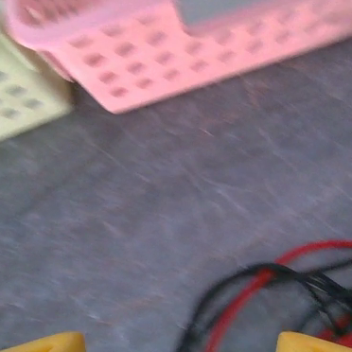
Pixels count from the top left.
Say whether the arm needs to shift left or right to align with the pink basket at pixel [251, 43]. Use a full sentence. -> Compared with the jaws, the pink basket at pixel [251, 43] is off to the right.
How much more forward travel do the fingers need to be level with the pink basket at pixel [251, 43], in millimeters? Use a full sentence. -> The fingertips would draw level with the pink basket at pixel [251, 43] after a forward move of 129 mm.
